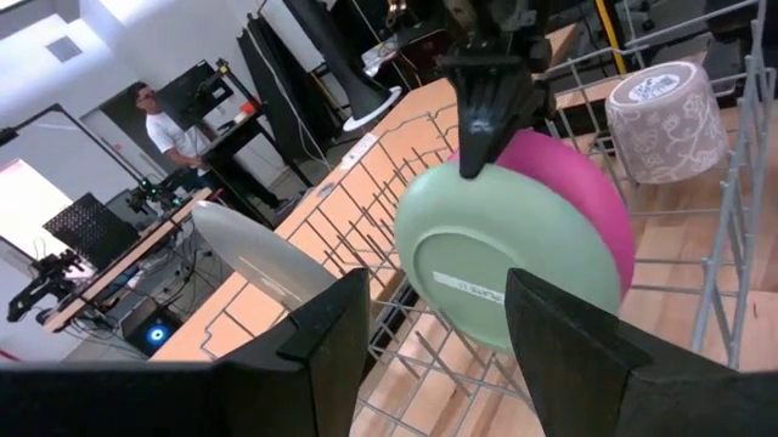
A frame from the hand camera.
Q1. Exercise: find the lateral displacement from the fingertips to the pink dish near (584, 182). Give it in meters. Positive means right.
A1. +0.12

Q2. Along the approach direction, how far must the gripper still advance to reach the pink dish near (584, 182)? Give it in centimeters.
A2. 17

